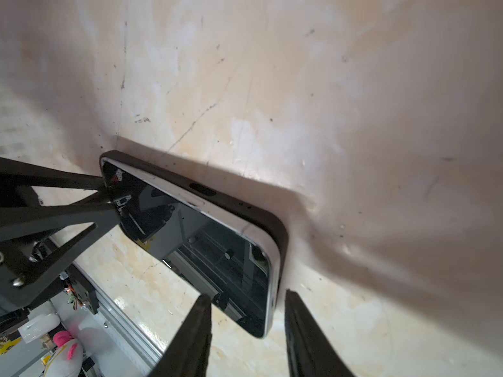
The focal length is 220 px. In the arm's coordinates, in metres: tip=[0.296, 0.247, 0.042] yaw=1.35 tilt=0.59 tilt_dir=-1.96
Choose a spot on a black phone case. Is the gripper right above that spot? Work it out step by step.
Black phone case: pixel (257, 216)
Spot straight below the gripper: (262, 287)
Error right in the picture ≈ -0.007 m
Error up in the picture ≈ 0.032 m
Picture right, in the arm's axes = (cos(yaw), sin(yaw)) = (cos(1.35), sin(1.35)) = (0.219, 0.976)
Picture up, in the arm's axes = (-sin(yaw), cos(yaw)) = (-0.976, 0.219)
Move = error right · picture right + error up · picture up = -0.007 · (0.219, 0.976) + 0.032 · (-0.976, 0.219) = (-0.033, 0.000) m
Goal = tip + move = (0.296, 0.247) + (-0.033, 0.000) = (0.263, 0.247) m
Distance to move = √((-0.033)² + 0.000²) = 0.033 m
Lined up (within 0.02 m)? 0.033 ≥ 0.02, so no
